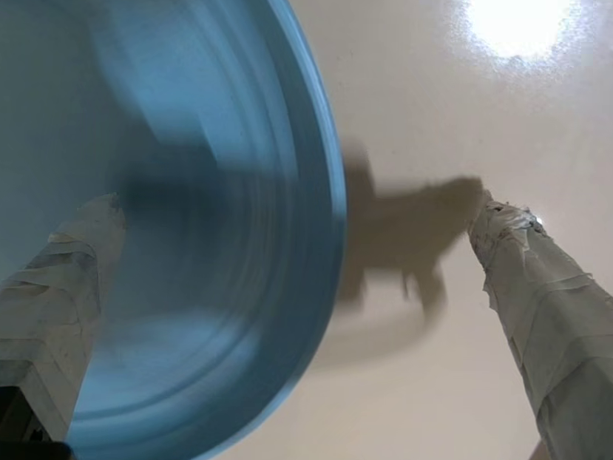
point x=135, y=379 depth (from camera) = 6.4 inches
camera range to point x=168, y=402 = 6.3 inches
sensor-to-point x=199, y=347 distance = 6.5 inches
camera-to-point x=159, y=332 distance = 6.4 inches
